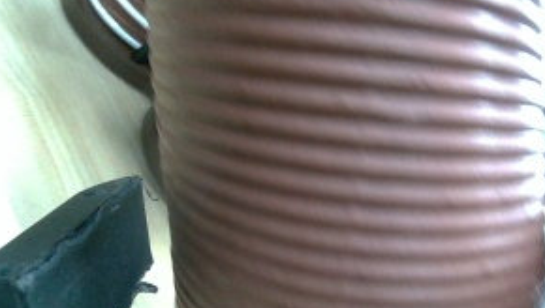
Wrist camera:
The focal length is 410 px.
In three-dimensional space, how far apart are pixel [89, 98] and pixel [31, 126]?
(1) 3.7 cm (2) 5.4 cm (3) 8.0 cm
1

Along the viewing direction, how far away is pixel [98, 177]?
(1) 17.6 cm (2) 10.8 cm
1

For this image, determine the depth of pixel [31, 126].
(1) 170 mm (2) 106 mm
1

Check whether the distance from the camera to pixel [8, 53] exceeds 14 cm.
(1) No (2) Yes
2

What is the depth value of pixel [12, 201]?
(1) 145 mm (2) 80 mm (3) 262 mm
1

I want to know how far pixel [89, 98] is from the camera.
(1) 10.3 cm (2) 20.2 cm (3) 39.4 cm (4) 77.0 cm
2

